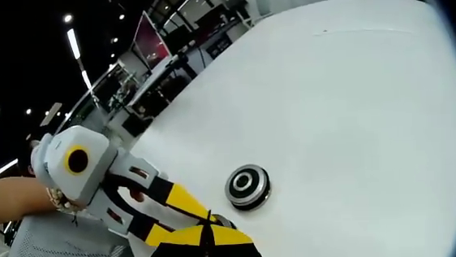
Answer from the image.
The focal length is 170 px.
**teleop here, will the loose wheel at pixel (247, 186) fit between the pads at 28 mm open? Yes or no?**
No.

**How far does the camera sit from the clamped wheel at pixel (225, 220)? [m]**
0.142 m.

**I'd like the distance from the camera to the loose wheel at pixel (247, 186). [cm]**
14.5 cm.

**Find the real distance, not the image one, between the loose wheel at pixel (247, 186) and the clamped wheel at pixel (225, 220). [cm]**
3.7 cm.

